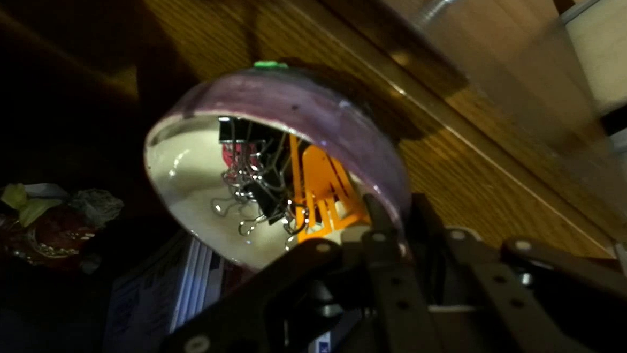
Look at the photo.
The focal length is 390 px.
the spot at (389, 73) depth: 16 centimetres
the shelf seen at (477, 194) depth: 20 centimetres
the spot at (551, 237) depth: 22 centimetres
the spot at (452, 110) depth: 18 centimetres
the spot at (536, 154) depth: 19 centimetres
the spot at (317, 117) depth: 13 centimetres
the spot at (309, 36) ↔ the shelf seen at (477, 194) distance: 12 centimetres
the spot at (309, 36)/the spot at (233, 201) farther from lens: the spot at (233, 201)
